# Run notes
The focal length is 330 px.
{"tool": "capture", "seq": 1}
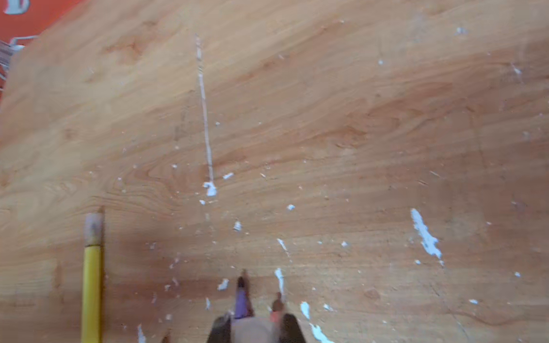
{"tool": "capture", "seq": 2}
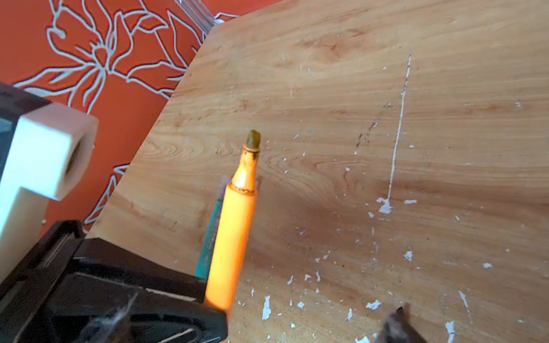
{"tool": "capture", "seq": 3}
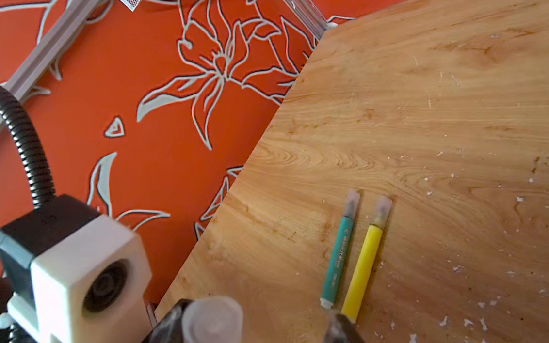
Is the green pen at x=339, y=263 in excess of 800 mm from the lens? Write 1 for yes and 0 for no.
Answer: 0
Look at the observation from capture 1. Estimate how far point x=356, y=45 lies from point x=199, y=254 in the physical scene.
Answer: I'd say 208 mm.
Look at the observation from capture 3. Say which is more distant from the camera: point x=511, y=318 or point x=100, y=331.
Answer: Point x=511, y=318 is further away.
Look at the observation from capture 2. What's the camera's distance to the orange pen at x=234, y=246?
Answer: Roughly 159 mm from the viewpoint.
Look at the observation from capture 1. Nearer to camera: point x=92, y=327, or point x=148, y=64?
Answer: Point x=92, y=327, by the look of it.
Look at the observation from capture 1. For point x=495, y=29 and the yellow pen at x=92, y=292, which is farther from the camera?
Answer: It would be the yellow pen at x=92, y=292.
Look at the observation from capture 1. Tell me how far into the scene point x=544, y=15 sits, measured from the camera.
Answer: I'd say 195 mm.
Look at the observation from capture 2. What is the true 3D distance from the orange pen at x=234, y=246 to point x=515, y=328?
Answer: It comes to 178 mm.
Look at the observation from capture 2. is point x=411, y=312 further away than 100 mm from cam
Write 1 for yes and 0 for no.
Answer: 1
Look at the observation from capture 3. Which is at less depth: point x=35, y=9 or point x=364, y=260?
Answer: Point x=364, y=260, it seems.
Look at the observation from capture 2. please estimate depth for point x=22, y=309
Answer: Maybe 134 mm.
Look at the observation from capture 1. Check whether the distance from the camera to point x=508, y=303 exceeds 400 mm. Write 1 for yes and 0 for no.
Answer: 0
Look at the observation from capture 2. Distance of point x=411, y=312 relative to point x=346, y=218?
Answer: I'd say 91 mm.
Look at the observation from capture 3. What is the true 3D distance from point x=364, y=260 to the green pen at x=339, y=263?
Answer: The distance is about 34 mm.
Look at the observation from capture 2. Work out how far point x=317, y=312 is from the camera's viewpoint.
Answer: Around 286 mm.
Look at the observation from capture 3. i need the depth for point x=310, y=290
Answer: Depth: 405 mm.
